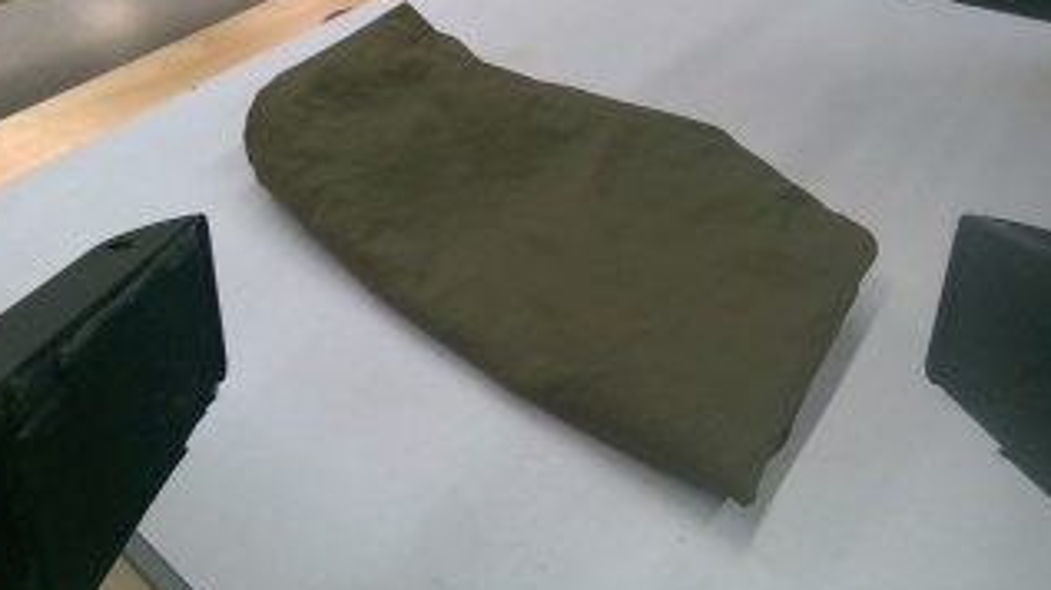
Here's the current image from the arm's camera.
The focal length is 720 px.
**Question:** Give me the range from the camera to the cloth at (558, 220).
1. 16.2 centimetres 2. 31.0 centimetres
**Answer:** 2. 31.0 centimetres

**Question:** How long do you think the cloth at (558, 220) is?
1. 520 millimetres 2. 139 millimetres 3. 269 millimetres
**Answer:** 3. 269 millimetres

